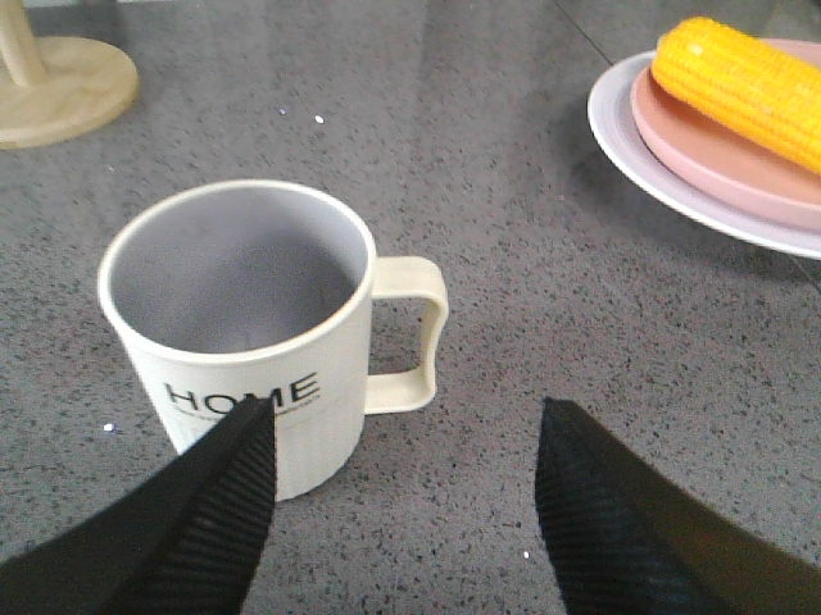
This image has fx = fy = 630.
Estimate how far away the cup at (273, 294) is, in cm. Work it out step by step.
Physical size ≈ 11.4 cm
Edge pixels: (215, 183), (353, 447)
Size in pixels = √((353 − 215)² + (447 − 183)²) = 298 px
Depth = focal length × physical size ÷ size in pixels = 630 × 11.4 ÷ 298 = 24.1 cm
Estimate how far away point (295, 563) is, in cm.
23.1
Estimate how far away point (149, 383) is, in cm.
19.4
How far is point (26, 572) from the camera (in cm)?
6.1
